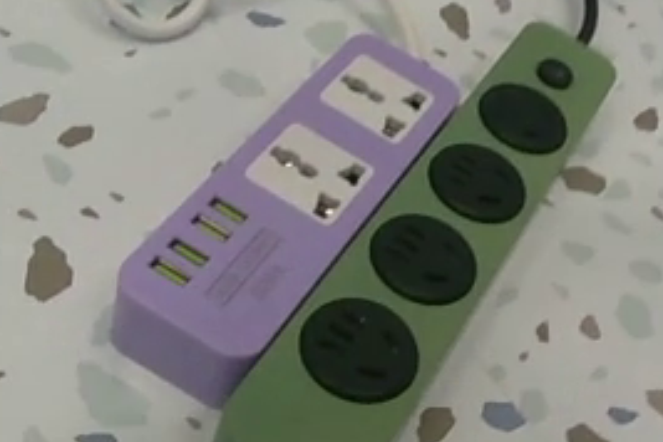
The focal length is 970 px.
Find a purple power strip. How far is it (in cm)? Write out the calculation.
Location: (291, 214)
Endpoints: (222, 166), (335, 255)
Size in pixels = sqrt((335 - 222)**2 + (255 - 166)**2) = 144 px
Physical size ~ 4.8 cm
Depth = focal length * physical size / size in pixels = 970 * 4.8 / 144 = 32.3 cm
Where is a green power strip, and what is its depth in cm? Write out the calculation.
Location: (415, 264)
Endpoints: (356, 237), (472, 309)
Size in pixels = sqrt((472 - 356)**2 + (309 - 237)**2) = 137 px
Physical size ~ 4.5 cm
Depth = focal length * physical size / size in pixels = 970 * 4.5 / 137 = 31.9 cm
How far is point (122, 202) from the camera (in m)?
0.332
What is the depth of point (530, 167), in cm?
36.5
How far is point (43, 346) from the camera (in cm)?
29.3
